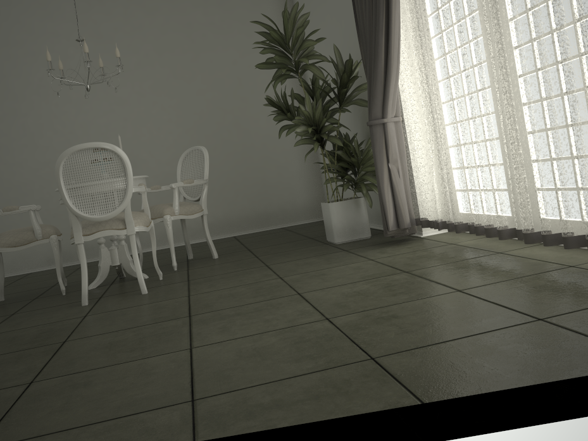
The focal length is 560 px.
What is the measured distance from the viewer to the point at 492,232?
10.6 ft

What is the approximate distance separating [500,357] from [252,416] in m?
0.75

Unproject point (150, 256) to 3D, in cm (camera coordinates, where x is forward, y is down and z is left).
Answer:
(627, 40, 159)

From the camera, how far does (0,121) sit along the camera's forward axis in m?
6.53

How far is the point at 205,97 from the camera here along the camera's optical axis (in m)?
6.97

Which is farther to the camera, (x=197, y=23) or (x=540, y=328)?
(x=197, y=23)

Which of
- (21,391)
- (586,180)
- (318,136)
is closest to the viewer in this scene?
(21,391)

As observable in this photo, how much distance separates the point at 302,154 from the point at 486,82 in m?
4.36

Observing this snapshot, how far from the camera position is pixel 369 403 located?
1524 mm

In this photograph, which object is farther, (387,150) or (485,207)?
(387,150)

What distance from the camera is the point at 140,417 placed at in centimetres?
169

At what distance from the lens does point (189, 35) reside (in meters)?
6.90

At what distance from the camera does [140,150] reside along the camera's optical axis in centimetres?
686

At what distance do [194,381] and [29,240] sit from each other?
2941 millimetres

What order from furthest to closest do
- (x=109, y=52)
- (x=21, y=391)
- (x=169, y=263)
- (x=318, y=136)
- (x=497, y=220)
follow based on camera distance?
(x=109, y=52)
(x=169, y=263)
(x=318, y=136)
(x=497, y=220)
(x=21, y=391)

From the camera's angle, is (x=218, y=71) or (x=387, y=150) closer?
(x=387, y=150)

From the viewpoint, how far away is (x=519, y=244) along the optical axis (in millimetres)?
3409

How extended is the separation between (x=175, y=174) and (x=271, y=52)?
2.87 meters

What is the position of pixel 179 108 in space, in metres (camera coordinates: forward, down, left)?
(6.92, -1.40, 1.44)

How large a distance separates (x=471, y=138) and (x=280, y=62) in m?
1.88

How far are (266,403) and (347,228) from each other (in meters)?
3.21

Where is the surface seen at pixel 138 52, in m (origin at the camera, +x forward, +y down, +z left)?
(6.79, -2.08, 1.93)

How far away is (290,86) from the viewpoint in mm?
7177
